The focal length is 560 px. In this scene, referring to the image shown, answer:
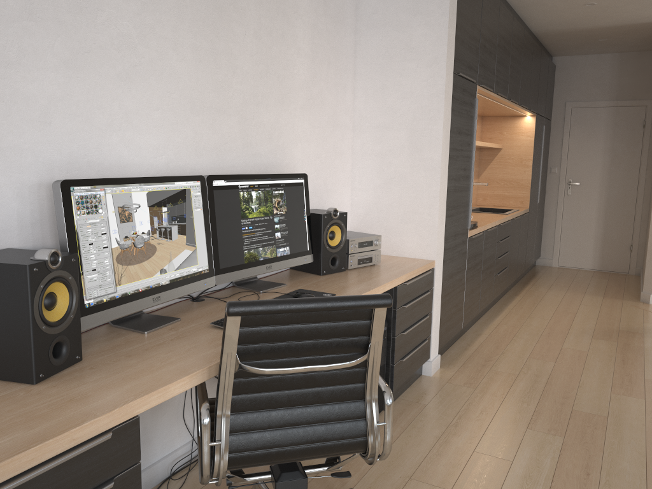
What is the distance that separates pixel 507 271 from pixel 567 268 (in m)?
2.27

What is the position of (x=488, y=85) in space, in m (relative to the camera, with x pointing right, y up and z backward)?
(1.23, 1.20, -4.27)

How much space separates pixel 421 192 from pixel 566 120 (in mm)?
4643

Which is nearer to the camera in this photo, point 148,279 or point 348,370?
point 348,370

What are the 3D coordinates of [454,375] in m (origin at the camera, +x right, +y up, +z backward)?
(0.83, -0.84, -3.63)

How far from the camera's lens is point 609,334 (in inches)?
180

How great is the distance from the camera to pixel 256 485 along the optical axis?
2.18 metres

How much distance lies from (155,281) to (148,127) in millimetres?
596

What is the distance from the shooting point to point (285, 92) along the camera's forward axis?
2.95 meters

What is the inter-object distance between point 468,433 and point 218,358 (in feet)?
5.44

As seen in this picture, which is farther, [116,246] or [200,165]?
[200,165]

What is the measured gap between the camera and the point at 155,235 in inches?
80.1

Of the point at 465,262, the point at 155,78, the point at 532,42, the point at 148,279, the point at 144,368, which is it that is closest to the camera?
the point at 144,368

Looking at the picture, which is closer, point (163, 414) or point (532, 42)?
point (163, 414)

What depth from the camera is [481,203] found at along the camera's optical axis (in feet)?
21.8

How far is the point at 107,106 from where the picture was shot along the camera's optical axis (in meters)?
1.98

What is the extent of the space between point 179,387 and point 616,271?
6927 mm

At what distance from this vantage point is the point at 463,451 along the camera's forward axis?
268cm

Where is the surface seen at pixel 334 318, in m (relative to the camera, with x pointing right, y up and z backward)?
(0.02, -0.21, -1.59)

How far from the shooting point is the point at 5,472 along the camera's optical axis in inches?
44.7

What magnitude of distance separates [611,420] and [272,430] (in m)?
2.21

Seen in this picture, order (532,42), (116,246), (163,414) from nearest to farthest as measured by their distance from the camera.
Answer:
1. (116,246)
2. (163,414)
3. (532,42)

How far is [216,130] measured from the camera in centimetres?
250
